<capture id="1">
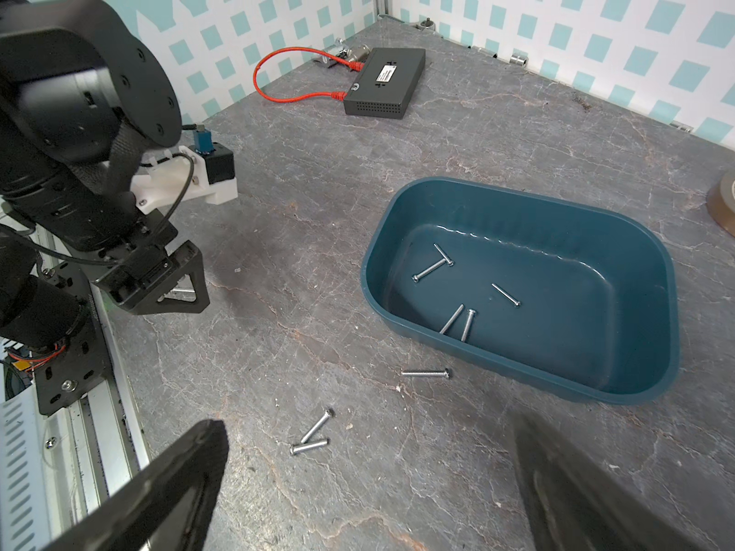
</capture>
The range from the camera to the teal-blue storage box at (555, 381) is twenty-two centimetres.
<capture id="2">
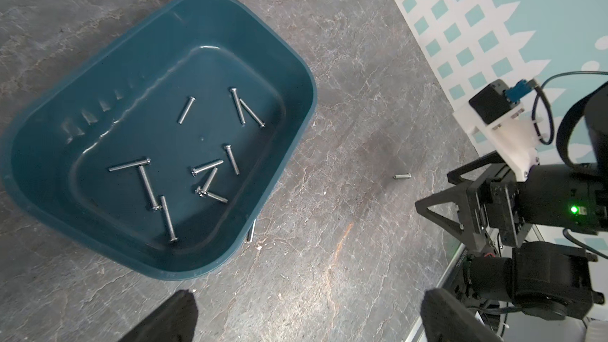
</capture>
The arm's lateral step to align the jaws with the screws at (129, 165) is sixteen centimetres to the left.
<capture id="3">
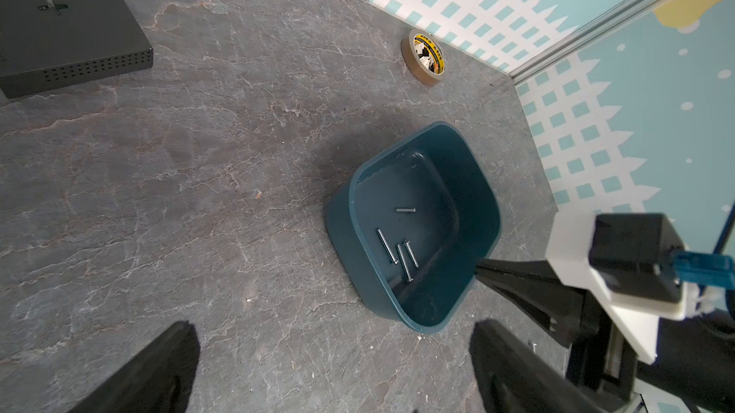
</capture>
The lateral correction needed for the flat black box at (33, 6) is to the left.
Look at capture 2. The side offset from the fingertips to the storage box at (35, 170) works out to nineteen centimetres to the left.
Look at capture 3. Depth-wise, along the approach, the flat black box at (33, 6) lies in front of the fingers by seventeen centimetres.
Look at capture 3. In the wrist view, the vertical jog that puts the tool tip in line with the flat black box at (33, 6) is ten centimetres up.
